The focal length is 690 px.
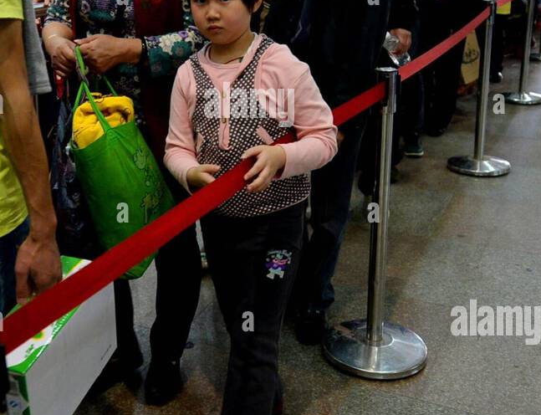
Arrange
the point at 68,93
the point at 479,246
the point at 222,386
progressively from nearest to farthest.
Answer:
the point at 68,93 → the point at 222,386 → the point at 479,246

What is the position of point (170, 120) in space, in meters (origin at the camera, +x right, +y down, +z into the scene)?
(-0.31, -0.27, 2.13)

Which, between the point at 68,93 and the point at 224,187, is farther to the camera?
the point at 68,93

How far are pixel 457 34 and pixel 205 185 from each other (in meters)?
2.72

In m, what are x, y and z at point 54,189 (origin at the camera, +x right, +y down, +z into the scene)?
(-0.70, -0.06, 2.23)

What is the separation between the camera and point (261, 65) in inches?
77.5

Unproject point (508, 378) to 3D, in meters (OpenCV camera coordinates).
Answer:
(0.93, 0.66, 2.82)

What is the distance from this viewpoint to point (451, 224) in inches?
166

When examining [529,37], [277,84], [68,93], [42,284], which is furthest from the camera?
[529,37]

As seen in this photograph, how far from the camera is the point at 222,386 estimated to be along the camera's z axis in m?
2.77

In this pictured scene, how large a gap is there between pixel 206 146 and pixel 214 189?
1.11ft

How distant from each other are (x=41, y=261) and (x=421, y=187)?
11.8 feet

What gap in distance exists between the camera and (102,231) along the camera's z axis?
6.72 feet

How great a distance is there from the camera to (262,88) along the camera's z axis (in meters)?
1.97

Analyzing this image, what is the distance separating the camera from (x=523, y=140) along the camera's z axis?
18.9 ft

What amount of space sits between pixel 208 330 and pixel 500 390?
1.24 m

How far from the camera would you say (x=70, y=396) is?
1884 mm

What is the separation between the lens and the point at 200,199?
1721 mm

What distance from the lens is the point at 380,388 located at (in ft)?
9.10

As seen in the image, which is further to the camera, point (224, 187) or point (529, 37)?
point (529, 37)

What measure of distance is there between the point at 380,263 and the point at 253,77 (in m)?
1.13

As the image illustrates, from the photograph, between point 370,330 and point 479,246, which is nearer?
point 370,330

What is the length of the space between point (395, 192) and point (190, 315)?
8.11ft
